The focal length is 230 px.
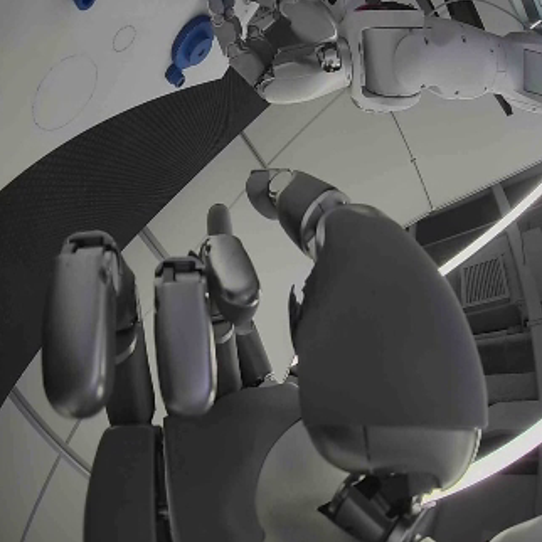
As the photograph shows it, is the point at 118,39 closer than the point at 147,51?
Yes

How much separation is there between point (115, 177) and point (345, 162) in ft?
4.372

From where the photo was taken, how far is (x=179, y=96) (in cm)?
31.1

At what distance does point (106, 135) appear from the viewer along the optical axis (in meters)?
0.222

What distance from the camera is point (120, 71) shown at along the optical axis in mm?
154

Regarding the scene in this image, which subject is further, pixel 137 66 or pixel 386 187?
pixel 386 187

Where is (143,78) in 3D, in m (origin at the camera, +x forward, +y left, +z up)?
(0.193, 0.147, 0.172)

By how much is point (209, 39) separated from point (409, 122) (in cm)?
143.3

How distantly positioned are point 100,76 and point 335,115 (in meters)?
1.415

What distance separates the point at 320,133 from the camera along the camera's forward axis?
131.1 cm

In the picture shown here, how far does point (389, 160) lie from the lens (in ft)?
4.136

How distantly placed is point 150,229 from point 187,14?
1175 millimetres

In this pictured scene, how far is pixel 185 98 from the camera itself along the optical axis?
337mm

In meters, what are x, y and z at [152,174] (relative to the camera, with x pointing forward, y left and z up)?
(0.480, 0.289, 0.184)

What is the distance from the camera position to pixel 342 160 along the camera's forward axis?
1333 millimetres

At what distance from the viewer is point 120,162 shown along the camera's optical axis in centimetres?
30.6

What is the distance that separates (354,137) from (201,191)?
99.8 cm

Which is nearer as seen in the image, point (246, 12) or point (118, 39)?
point (118, 39)

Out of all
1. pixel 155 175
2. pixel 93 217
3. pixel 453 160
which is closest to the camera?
pixel 93 217

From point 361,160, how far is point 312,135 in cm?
34.4

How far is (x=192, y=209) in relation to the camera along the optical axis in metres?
1.272

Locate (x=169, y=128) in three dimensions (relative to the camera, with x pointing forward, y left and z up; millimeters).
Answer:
(375, 200, 218)

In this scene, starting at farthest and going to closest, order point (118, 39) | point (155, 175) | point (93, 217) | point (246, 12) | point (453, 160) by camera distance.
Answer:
point (453, 160) > point (155, 175) > point (93, 217) > point (246, 12) > point (118, 39)
